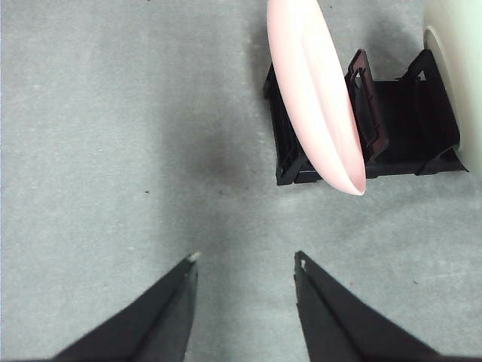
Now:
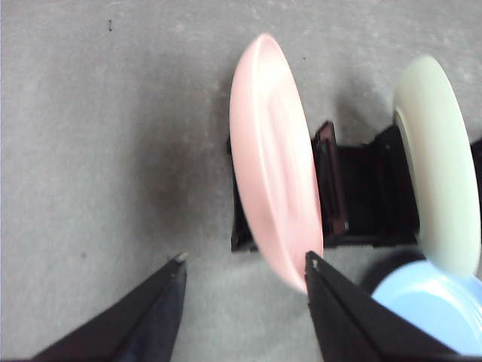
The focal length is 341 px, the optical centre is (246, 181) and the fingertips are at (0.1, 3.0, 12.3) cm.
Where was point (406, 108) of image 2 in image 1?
[437, 21]
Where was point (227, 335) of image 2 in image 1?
[281, 255]
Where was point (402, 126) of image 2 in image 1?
[435, 44]
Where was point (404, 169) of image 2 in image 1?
[441, 91]
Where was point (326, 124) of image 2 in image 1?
[359, 53]
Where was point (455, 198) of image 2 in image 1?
out of view
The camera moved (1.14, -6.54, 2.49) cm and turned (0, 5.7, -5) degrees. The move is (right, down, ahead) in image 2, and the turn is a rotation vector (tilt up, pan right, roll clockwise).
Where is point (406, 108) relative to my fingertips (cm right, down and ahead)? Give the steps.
In image 1: (437, 21)
Lens distortion: small
Without the rotation = (437, 21) rotated by (0, -5.7, 5) degrees = (407, 44)
Shift in y = 44 - 108 = -64 px
Pixels from centre = 44 - 181 = -137 px
Depth = (focal length · move down - pixels from centre · move ahead) / shift = (341 · (-6.54) - (-137) · 2.49) / (-64) = (-2230.14 - (-341.13)) / (-64) = -1889.01 / (-64) = 29.5 cm
Right of the camera = (x - centre x) · depth / focal length = (406 - 246) · 29.5 / 341 = 13.8 cm
Down from the camera = (y - centre y) · depth / focal length = (108 - 181) · 29.5 / 341 = -6.3 cm
From the fingertips = (right, down, depth) - fingertips = (13.8, -6.3, 29.5) - (0.1, 3.0, 12.3) = (13.7, -9.3, 17.2) cm
Between the fingers? no
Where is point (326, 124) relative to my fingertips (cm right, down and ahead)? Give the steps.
In image 1: (359, 53)
Lens distortion: small
Without the rotation = (359, 53) rotated by (0, -5.7, 5) degrees = (333, 65)
Shift in y = 65 - 124 = -59 px
Pixels from centre = 65 - 181 = -116 px
Depth = (focal length · move down - pixels from centre · move ahead) / shift = (341 · (-6.54) - (-116) · 2.49) / (-59) = (-2230.14 - (-288.84)) / (-59) = -1941.3 / (-59) = 32.9 cm
Right of the camera = (x - centre x) · depth / focal length = (326 - 246) · 32.9 / 341 = 7.7 cm
Down from the camera = (y - centre y) · depth / focal length = (124 - 181) · 32.9 / 341 = -5.5 cm
From the fingertips = (right, down, depth) - fingertips = (7.7, -5.5, 32.9) - (0.1, 3.0, 12.3) = (7.6, -8.5, 20.6) cm
Between the fingers? no
